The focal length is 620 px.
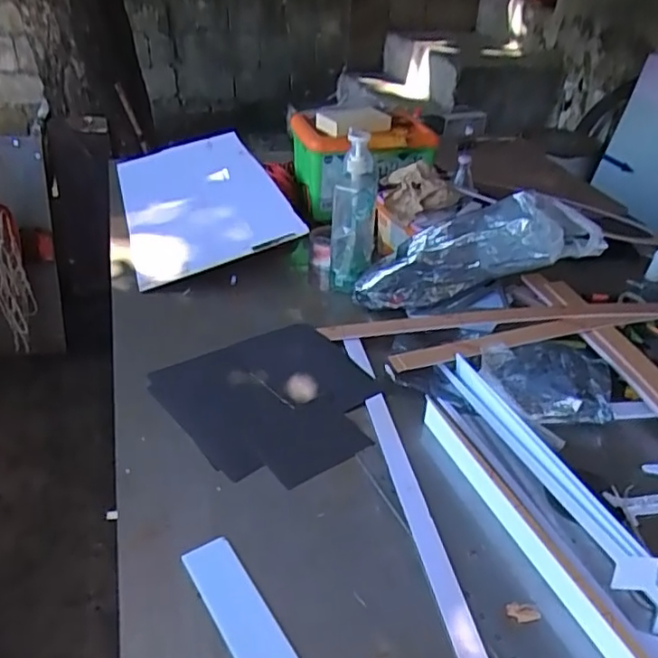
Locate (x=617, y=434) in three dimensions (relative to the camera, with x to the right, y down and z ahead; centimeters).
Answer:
(41.1, 15.0, 86.5)

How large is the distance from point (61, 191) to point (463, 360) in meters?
2.120

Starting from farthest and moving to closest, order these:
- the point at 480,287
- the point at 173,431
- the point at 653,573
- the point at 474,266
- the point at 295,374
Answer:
the point at 480,287 > the point at 474,266 > the point at 295,374 > the point at 173,431 > the point at 653,573

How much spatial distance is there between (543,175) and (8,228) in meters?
1.729

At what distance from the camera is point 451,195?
118.1cm

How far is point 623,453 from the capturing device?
32.81 inches

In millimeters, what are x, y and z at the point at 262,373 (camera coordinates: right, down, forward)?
(-103, 69, 956)

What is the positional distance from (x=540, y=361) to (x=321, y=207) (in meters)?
0.650

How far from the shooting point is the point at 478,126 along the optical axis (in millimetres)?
2084

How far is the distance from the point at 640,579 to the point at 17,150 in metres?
2.564

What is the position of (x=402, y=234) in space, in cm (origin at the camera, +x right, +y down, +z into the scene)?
(14.8, -18.9, 123.5)

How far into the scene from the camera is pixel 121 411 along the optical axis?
0.901 meters

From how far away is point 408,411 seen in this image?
89.2 cm

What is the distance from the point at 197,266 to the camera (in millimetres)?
1196

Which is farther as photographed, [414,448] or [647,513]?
[414,448]

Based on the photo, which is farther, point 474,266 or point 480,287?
point 480,287

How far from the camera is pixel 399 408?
2.962ft

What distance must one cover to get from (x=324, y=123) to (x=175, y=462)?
2.752 feet

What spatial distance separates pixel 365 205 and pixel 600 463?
0.569 meters

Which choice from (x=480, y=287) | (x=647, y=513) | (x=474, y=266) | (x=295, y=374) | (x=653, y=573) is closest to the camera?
(x=653, y=573)

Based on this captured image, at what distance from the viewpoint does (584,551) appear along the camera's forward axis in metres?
0.705

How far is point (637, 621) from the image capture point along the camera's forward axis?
62.9 centimetres

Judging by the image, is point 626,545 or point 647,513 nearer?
point 626,545
